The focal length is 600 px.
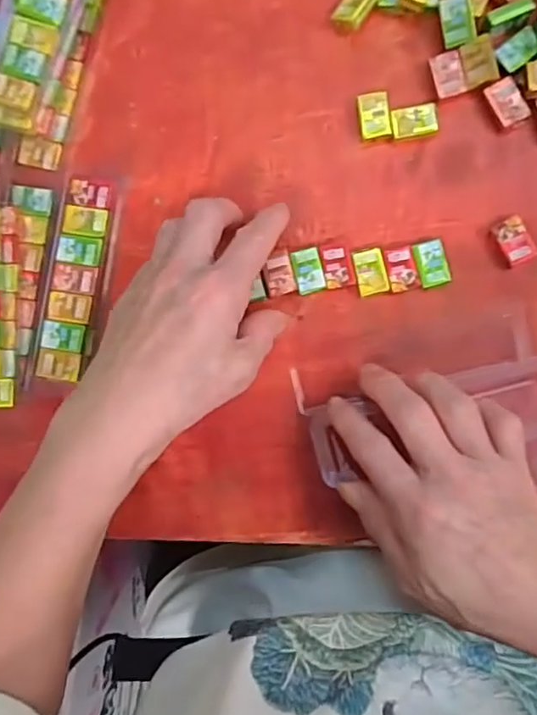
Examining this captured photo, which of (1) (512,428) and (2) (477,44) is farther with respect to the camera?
(2) (477,44)

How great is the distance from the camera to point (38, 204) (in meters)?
0.369

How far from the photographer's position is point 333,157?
36.2cm

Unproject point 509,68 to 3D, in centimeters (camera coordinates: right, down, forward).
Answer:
(13.6, -16.4, 35.2)

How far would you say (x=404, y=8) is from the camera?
359mm

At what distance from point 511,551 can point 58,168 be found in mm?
331

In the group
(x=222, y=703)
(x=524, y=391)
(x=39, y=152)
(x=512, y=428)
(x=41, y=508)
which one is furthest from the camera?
(x=39, y=152)

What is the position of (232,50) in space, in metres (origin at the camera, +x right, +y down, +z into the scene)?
(-0.022, -0.186, 0.373)

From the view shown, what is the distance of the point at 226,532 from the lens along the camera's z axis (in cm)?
35.3

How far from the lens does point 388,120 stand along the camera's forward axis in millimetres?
354

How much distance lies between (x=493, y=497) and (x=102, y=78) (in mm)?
331

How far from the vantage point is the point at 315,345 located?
354mm

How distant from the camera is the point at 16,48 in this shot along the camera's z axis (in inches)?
13.67

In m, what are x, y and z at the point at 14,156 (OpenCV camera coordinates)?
(-0.156, -0.123, 0.373)

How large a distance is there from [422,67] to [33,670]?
0.382 m

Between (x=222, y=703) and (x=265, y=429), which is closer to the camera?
(x=222, y=703)

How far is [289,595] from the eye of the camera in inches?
13.94

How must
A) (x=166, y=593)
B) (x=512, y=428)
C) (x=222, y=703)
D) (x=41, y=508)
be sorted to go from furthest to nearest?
(x=166, y=593), (x=512, y=428), (x=41, y=508), (x=222, y=703)

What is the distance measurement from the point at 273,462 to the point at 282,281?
105 mm

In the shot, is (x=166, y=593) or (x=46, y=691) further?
(x=166, y=593)

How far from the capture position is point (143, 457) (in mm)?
277

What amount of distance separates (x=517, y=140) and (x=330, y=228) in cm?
11.6

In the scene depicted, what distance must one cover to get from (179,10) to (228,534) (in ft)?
1.055
